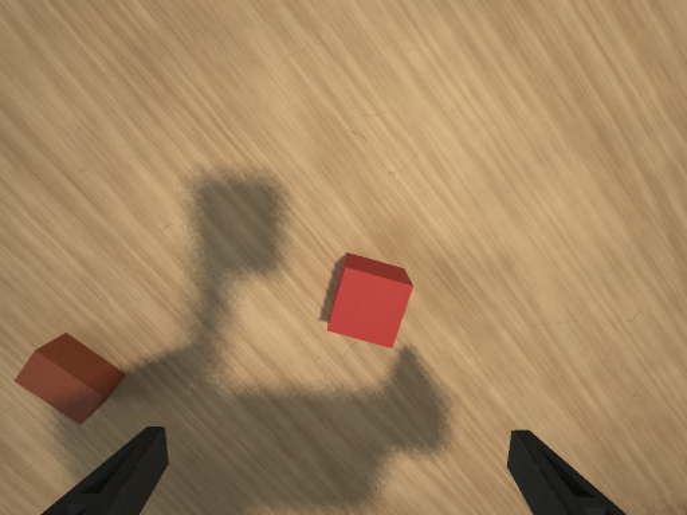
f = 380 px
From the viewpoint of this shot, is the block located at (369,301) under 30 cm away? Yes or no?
yes
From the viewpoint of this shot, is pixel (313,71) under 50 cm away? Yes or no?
yes
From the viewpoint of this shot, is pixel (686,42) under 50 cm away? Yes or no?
yes
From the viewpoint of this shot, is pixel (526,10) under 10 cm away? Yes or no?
no
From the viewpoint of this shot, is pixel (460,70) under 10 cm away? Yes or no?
no
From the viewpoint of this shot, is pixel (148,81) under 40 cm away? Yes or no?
yes
